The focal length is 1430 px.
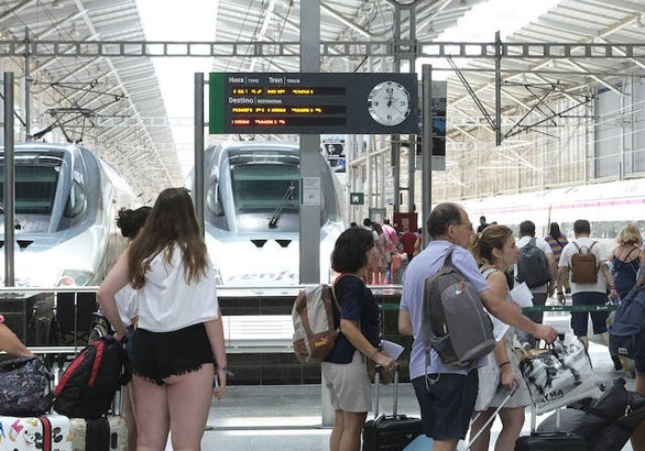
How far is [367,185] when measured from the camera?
46338 mm

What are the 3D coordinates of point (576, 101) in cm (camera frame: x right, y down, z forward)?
(861, -420, 4813)

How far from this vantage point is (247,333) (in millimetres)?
12875

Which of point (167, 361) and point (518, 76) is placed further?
point (518, 76)

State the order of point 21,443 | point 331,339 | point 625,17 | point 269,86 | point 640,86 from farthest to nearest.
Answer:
point 640,86
point 625,17
point 269,86
point 331,339
point 21,443

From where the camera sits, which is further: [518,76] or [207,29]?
[518,76]

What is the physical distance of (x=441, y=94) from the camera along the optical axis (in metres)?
15.9

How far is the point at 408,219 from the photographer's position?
15161mm

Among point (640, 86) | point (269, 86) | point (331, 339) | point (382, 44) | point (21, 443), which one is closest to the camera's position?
point (21, 443)

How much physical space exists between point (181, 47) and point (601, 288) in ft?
78.1

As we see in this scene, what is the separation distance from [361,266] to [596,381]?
1317mm

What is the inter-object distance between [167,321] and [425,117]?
18.8 ft

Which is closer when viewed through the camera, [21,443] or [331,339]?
[21,443]

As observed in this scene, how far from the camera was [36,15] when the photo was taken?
101 ft

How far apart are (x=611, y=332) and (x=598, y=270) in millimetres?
8798

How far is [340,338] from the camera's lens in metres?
7.39

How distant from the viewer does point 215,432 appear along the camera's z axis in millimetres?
10385

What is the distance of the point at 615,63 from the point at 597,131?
20.8 ft

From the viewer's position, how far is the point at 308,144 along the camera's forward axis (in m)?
12.1

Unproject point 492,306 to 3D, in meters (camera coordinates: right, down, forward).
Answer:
(0.79, 0.37, 6.58)

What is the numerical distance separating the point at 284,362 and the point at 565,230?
26.0 metres

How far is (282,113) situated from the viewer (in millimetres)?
11837

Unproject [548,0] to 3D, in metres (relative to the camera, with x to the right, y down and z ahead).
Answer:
(4.68, -4.66, 29.36)
